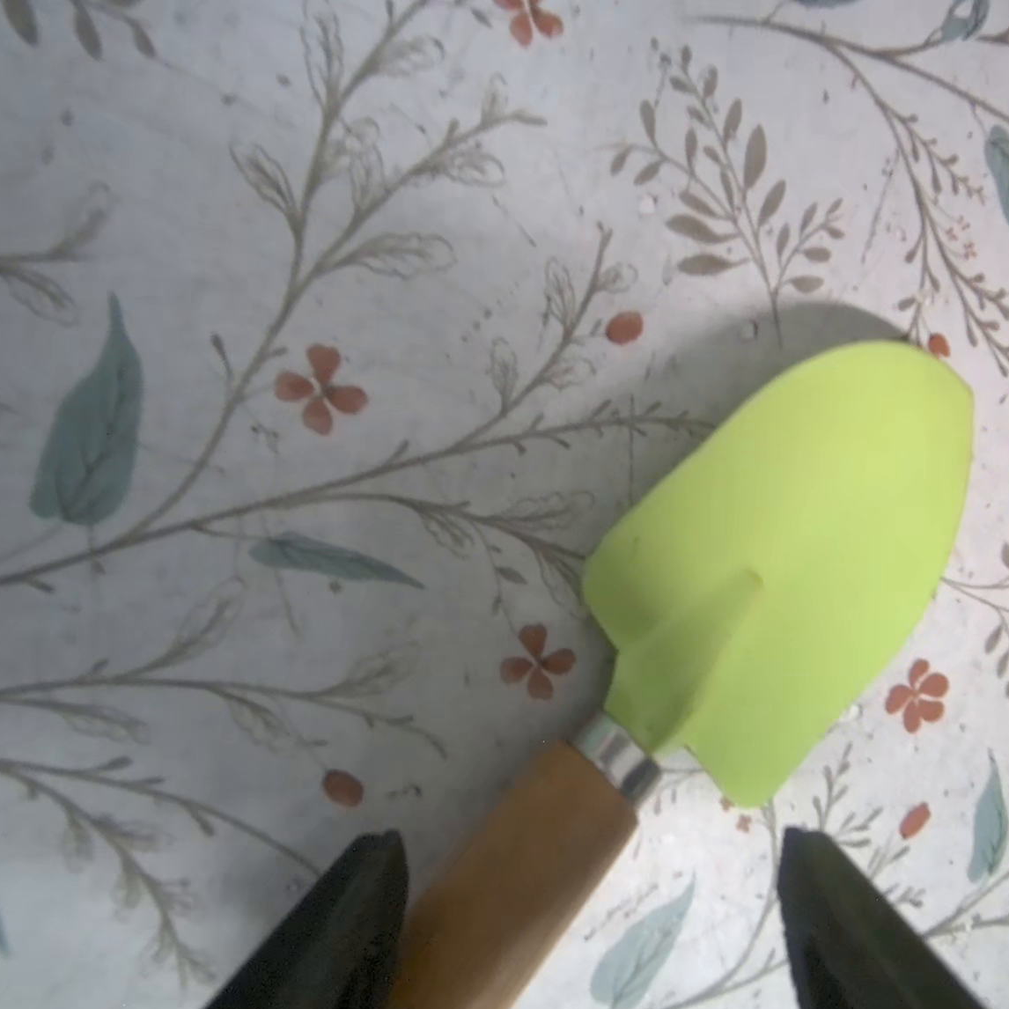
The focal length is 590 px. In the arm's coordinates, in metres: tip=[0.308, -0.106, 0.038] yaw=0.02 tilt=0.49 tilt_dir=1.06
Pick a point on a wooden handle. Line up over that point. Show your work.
Wooden handle: pixel (516, 895)
Spot straight below the gripper: (576, 847)
Gap right in the image ~ -0.010 m
Gap up in the image ~ -0.005 m
Image right, in the arm's axes = (cos(yaw), sin(yaw)) = (cos(0.02), sin(0.02)) = (1.000, 0.020)
Image up, in the arm's axes = (-sin(yaw), cos(yaw)) = (-0.020, 1.000)
Move = gap right * image right + gap up * image up = -0.010 * (1.000, 0.020) + (-0.005) * (-0.020, 1.000) = (-0.010, -0.005) m
Goal = tip + move = (0.308, -0.106) + (-0.010, -0.005) = (0.298, -0.111) m
Distance to move = sqrt((-0.010)**2 + (-0.005)**2) = 0.011 m
Lined up before the move (within 0.02 m)? 0.011 < 0.02, so yes
